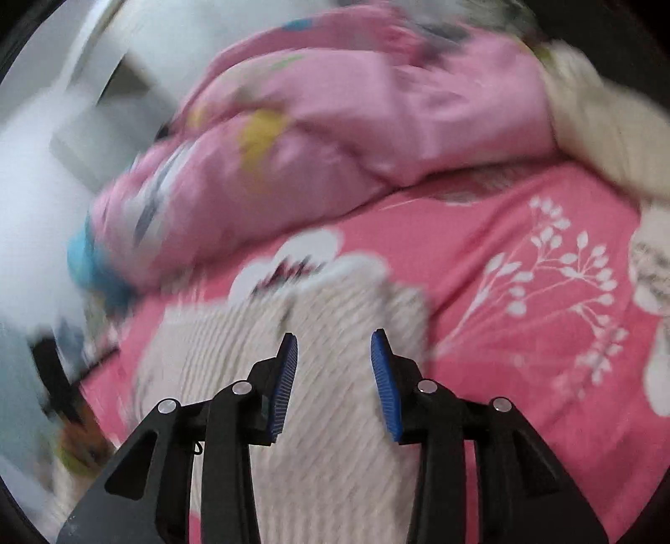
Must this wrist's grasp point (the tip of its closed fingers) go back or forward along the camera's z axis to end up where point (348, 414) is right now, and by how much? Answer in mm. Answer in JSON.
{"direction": "forward", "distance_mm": 32}

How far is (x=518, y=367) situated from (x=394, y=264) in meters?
0.157

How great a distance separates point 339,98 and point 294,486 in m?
0.363

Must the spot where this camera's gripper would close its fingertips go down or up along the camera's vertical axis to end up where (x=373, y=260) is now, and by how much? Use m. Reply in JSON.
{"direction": "up", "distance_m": 0.055}

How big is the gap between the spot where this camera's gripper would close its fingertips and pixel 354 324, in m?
0.065

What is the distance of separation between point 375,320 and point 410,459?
0.103 metres

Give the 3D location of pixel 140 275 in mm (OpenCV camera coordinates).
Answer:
(-477, -6, 517)

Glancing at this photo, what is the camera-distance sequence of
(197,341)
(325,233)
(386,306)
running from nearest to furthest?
(386,306)
(197,341)
(325,233)

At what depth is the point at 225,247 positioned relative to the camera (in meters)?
0.445

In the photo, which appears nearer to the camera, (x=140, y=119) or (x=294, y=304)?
(x=294, y=304)

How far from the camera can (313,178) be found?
308mm

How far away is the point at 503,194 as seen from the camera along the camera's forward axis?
22.4cm

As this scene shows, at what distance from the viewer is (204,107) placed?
34.0cm

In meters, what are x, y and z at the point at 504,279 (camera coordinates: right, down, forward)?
(0.143, 0.002, 0.180)

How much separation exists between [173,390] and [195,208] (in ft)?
0.892

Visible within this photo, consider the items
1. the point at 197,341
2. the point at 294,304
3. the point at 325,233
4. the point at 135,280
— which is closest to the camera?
the point at 294,304

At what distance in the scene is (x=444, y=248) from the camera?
0.233 m

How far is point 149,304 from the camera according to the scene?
0.595 meters

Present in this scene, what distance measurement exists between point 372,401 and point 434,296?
103 mm

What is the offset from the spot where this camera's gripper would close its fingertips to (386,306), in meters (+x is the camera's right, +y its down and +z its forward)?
(0.039, -0.015, 0.057)

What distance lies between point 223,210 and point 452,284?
1.091 feet

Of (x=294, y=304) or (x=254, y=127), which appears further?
(x=254, y=127)

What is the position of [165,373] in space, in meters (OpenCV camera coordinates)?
(-0.238, 0.136, 0.295)

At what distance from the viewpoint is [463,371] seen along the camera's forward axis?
0.162 metres

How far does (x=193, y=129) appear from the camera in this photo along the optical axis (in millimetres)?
400

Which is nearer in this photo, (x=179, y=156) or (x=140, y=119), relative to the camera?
(x=179, y=156)

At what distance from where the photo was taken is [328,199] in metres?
0.331
